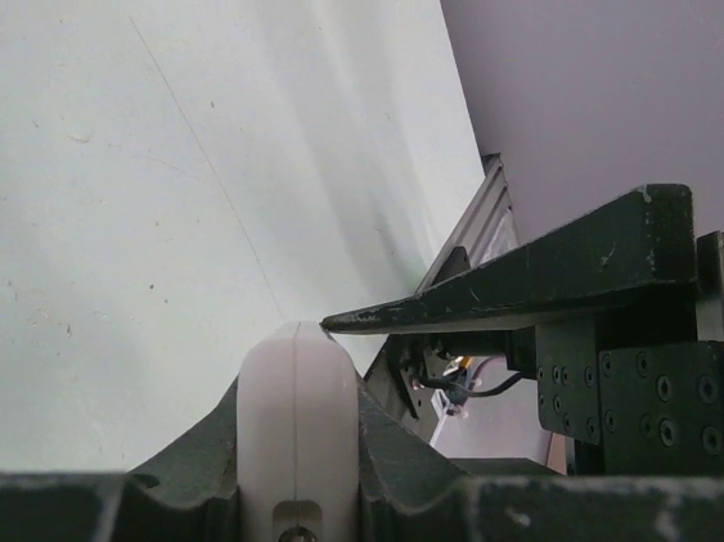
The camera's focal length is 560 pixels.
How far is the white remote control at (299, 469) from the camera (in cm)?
7.9
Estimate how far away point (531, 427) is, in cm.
80.2
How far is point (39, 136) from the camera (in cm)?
23.2
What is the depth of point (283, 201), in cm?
36.4
